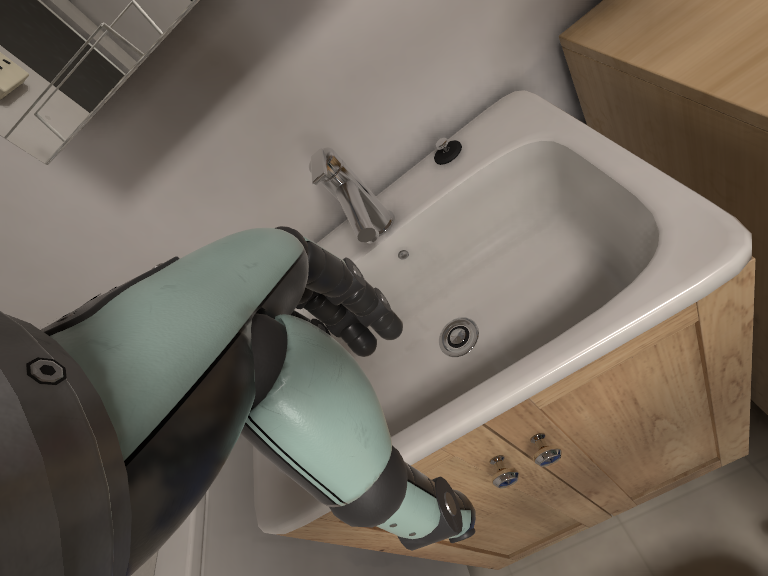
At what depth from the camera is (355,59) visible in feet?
1.90

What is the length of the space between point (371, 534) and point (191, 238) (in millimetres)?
547

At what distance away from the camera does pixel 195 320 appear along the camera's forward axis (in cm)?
7.3

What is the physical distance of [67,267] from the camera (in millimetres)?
679

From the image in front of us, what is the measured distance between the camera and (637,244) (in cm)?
47.3

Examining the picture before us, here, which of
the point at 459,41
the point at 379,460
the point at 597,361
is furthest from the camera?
the point at 459,41

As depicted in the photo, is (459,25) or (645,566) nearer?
(459,25)

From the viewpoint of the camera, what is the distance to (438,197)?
24.29 inches

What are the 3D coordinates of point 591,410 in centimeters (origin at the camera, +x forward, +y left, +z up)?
(51.1, -25.8, -15.2)

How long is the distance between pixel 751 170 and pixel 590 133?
165mm

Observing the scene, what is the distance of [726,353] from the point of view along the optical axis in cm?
47.8

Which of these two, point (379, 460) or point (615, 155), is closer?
point (379, 460)

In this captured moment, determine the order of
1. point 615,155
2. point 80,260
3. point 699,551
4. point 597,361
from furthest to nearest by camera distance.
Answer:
1. point 699,551
2. point 80,260
3. point 615,155
4. point 597,361

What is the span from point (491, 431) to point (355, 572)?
473mm

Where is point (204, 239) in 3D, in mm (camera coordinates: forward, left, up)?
(706, 308, 83)

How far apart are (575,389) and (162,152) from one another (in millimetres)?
636

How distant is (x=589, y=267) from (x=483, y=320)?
0.16 m

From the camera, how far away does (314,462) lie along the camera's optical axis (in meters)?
0.09

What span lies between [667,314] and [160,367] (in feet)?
1.36

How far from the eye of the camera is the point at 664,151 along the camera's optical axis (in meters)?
0.56

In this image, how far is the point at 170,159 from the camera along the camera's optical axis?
0.61m

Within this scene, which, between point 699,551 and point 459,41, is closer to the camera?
point 459,41

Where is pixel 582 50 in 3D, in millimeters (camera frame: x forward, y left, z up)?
(579, -280, 335)
